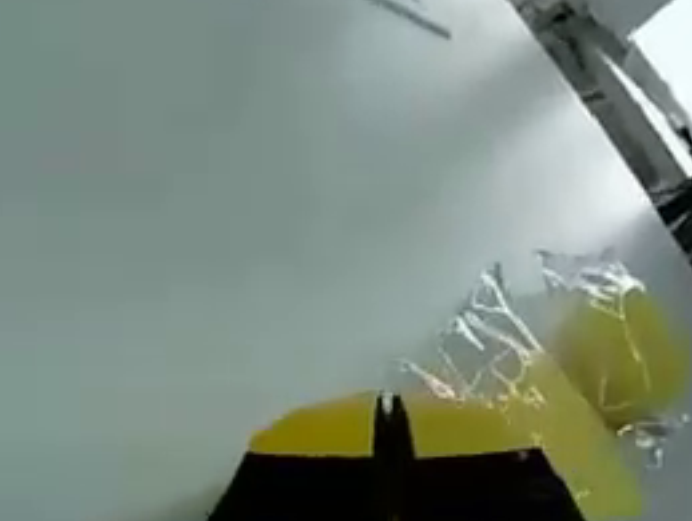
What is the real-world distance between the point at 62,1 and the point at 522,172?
12.92 inches

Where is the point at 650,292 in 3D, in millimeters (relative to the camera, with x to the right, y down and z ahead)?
(285, 43, 483)

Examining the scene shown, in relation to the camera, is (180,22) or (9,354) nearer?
(9,354)

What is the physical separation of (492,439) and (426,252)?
0.515ft

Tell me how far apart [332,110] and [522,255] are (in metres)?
0.141

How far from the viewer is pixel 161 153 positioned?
165mm

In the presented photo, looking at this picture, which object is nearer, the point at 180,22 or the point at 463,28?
the point at 180,22

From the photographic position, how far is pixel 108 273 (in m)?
0.133

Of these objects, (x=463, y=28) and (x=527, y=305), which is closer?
(x=527, y=305)

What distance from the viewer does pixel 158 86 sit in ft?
0.581

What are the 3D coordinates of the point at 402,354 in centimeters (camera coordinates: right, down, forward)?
(1.9, 3.3, 19.6)

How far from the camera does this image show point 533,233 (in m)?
0.344

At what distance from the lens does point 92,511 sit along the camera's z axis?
10.1 cm

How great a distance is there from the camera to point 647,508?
254 millimetres

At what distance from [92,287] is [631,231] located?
56.7 centimetres

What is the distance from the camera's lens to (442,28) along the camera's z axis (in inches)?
18.15

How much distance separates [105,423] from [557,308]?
0.851ft

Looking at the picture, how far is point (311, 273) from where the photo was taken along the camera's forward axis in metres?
0.186

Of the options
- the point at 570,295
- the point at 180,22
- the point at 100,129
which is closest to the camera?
the point at 100,129

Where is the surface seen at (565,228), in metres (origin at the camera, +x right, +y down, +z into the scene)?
(0.161, -0.019, 0.396)

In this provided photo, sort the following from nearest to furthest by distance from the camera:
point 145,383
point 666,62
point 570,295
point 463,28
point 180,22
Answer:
point 145,383, point 180,22, point 570,295, point 463,28, point 666,62

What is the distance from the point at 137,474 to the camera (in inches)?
4.44

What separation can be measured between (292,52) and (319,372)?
158mm
